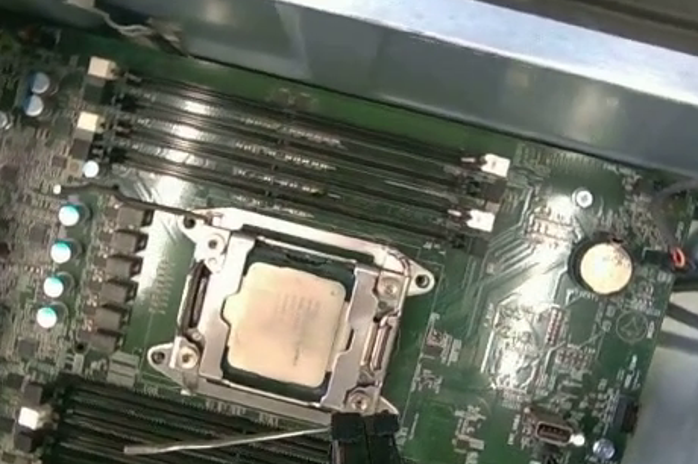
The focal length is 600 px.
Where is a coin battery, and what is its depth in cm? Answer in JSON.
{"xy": [601, 267], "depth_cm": 22.8}
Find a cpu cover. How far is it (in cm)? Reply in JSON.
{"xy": [295, 244], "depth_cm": 23.3}
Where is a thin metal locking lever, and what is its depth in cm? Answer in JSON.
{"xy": [223, 443], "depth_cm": 24.0}
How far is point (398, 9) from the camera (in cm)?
8.5
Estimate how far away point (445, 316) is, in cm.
23.7
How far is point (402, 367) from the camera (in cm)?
23.9
